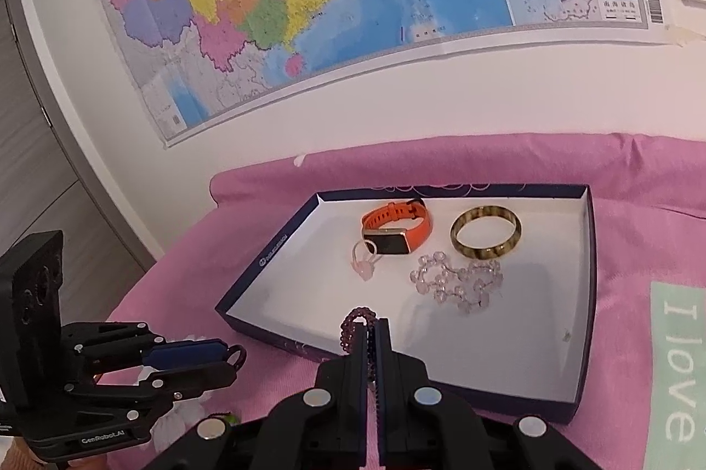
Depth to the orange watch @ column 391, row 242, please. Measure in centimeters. 29.2 centimeters
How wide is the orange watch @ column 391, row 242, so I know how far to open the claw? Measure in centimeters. 6.3 centimeters
